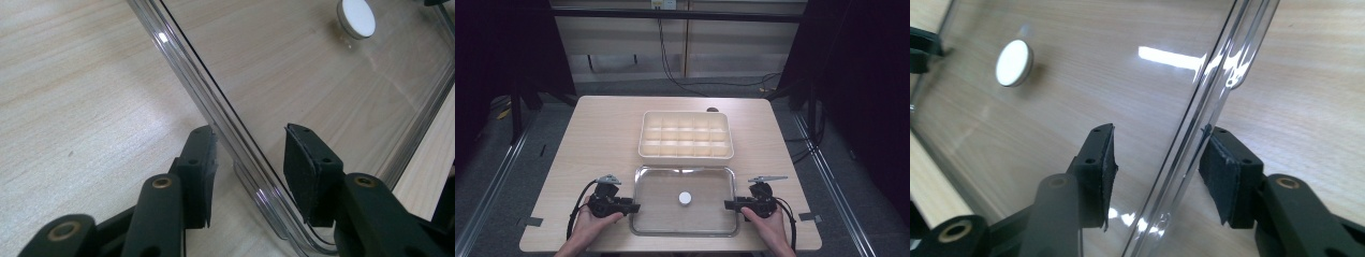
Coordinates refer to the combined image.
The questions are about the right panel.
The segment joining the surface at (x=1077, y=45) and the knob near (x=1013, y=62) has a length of 48 mm.
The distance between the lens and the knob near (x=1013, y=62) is 166 mm.
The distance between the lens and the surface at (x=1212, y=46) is 114 mm.
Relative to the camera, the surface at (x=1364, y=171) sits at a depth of 88 mm.
